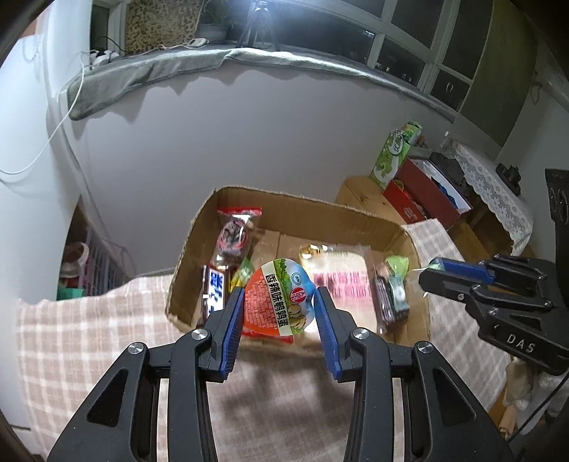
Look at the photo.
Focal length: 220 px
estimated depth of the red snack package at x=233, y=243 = 23.5 centimetres.
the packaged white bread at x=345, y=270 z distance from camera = 23.0 centimetres.
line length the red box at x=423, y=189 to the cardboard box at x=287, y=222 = 66.9 centimetres.
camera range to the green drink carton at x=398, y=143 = 71.1 centimetres.
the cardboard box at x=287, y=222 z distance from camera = 28.5 centimetres.
